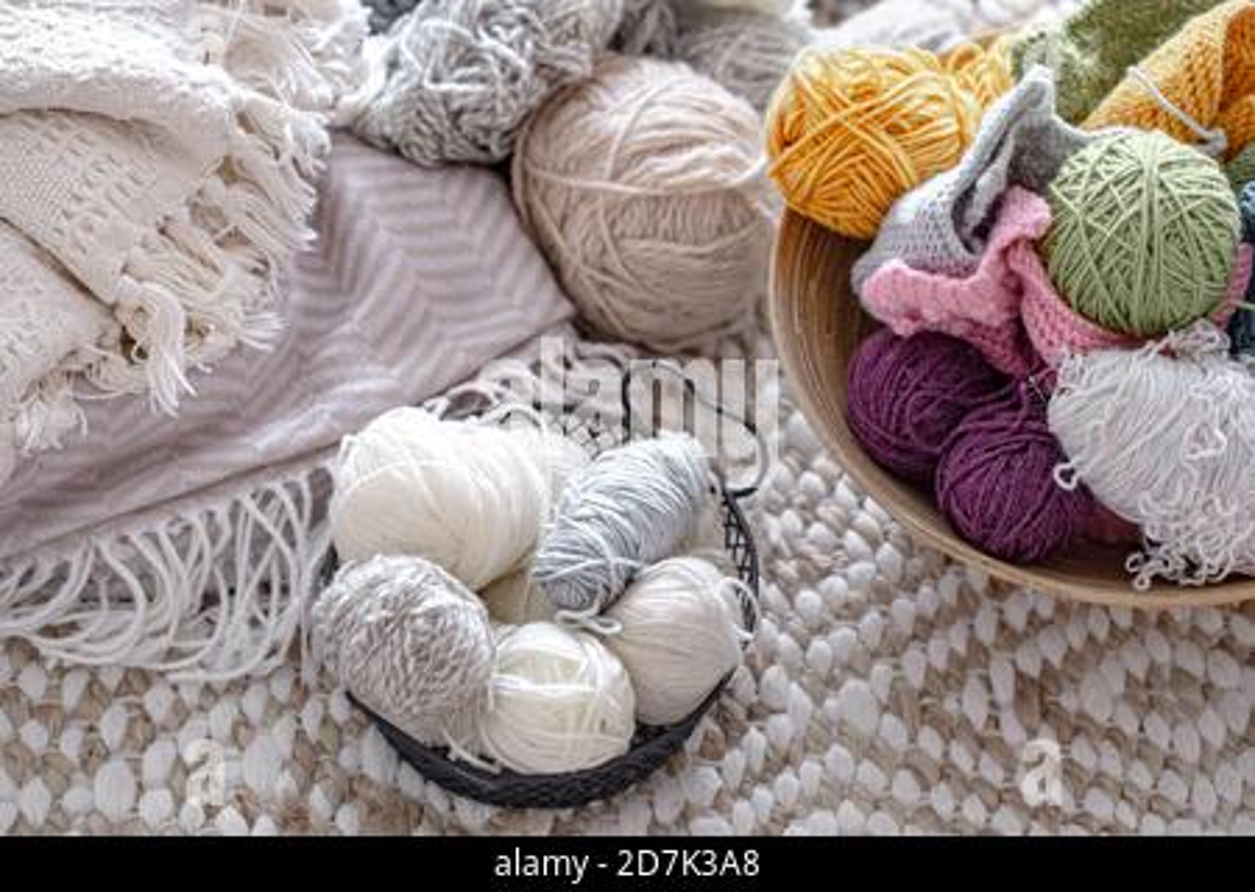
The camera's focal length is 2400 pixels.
Compute the depth of the maroon yarn ball near 1010,483 in camera coordinates. (in millimeters) Tell me briefly. -> That's 1164 mm.
Depth estimate for the black wire basket near 648,737, please. (in millimeters) Tell me briefly. -> About 1188 mm.
Does the ball of yarn near 651,204 appear closer to the camera than the gray yarn ball near 408,645 in this picture? -> No
How far does the orange yarn ball near 877,126 lie from the point of view of this shot, in millimeters? Tell me briefly. -> 1215 mm.
How far into the scene is the green yarn ball near 1142,235, counting from the camera, in millimeters? Tell me briefly. -> About 1133 mm.
Is pixel 1,207 less than 600 mm away from where the picture was taken? -> No
I'm wondering how far the black wire basket near 648,737 is from the gray yarn ball near 408,645. (in millimeters) Tell me briefly. -> Best guess: 140 mm.
So how far away from us is pixel 383,185 in this picture, in millimeters? Tell me briefly. -> Around 1309 mm.
